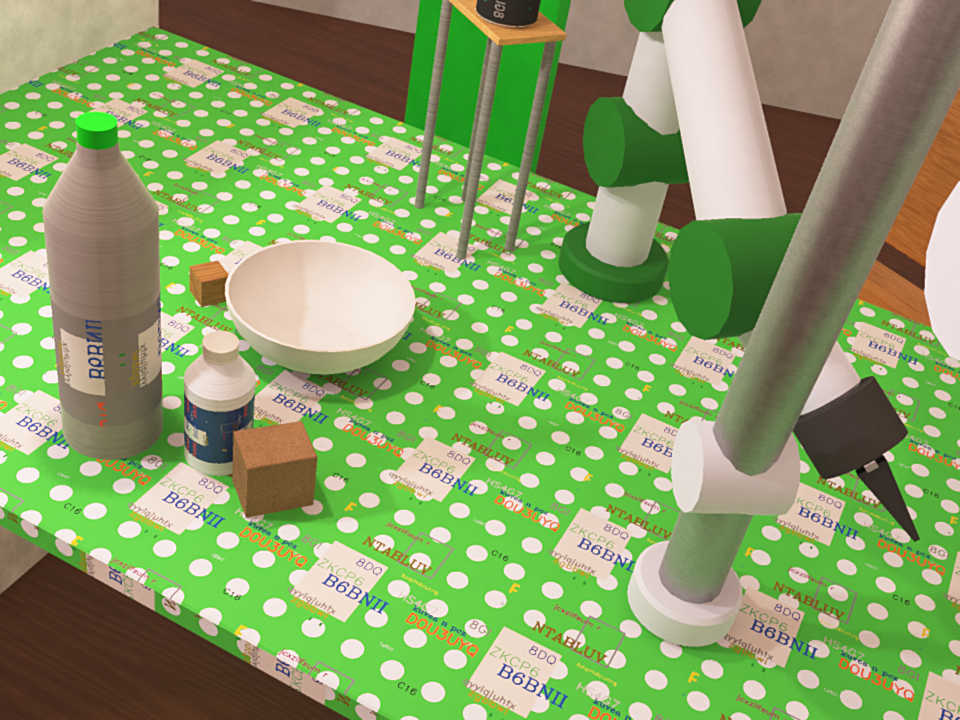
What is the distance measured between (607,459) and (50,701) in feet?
3.704

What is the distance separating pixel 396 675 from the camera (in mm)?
912

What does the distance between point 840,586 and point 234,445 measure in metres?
0.554

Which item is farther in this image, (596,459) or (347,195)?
(347,195)

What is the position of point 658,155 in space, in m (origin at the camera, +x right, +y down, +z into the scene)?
(0.190, -0.218, 1.251)

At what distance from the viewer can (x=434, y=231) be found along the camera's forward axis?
1416 mm

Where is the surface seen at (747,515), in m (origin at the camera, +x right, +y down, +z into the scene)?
(0.207, 0.120, 0.910)

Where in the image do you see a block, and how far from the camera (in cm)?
(208, 283), 121.8 cm

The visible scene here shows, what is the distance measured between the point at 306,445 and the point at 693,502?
33.5 centimetres

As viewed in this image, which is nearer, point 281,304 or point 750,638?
point 750,638

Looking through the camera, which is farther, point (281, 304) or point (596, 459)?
point (281, 304)

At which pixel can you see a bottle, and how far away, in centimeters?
(217, 403), 99.5 centimeters

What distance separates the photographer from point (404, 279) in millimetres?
1214

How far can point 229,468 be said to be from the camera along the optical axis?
3.433 feet

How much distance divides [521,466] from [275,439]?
9.58 inches

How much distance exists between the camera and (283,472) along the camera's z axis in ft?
3.268

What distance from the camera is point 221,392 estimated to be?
99.2cm

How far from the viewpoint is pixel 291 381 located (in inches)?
45.75

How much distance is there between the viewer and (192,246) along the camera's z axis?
1.315 metres
